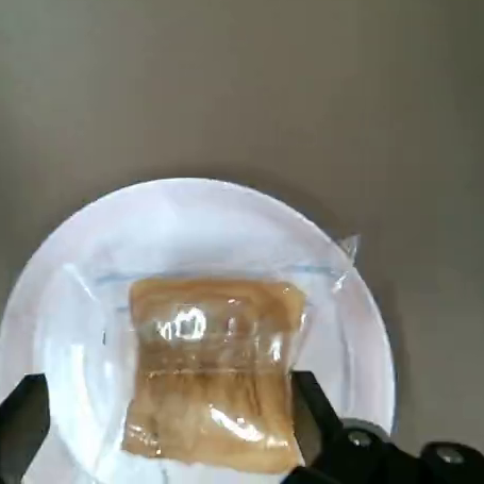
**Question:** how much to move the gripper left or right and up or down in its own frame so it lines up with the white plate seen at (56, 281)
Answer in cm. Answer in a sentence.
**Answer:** The alignment correction needed for the white plate seen at (56, 281) in the gripper's frame is 6.4 centimeters to the left and 2.1 centimeters up.

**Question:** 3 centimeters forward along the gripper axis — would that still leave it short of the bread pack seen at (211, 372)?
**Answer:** no

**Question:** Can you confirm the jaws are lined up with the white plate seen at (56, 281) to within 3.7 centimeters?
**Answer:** no

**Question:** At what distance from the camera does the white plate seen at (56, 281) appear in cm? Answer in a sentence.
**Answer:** Relative to the camera, the white plate seen at (56, 281) sits at a depth of 21.5 centimeters.

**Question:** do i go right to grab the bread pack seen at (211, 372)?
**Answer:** yes

